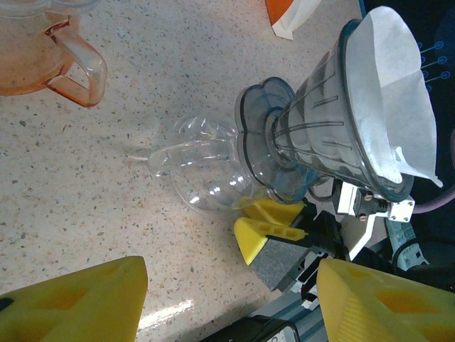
(1) If the dripper at (x=327, y=128) drifted to the left in the image, would it gain clearance from the white coffee filter at (x=398, y=92)?
[A] yes
[B] no
Solution: A
(2) Is the dripper at (x=327, y=128)'s center x pixel coordinate greater than the white coffee filter at (x=398, y=92)'s?
[A] yes
[B] no
Solution: B
